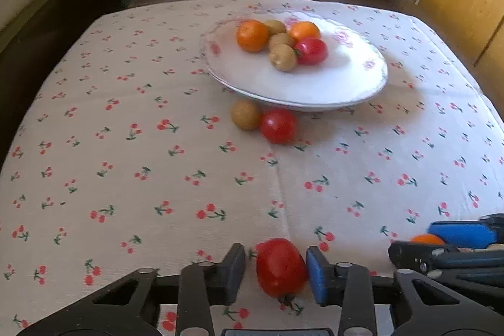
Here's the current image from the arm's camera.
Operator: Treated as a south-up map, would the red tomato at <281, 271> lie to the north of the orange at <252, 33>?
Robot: yes
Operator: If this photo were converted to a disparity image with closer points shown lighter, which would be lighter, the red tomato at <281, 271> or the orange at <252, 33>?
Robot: the red tomato
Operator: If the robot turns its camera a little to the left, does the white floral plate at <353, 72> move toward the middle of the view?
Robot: no
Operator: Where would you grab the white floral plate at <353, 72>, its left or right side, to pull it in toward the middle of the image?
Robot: left
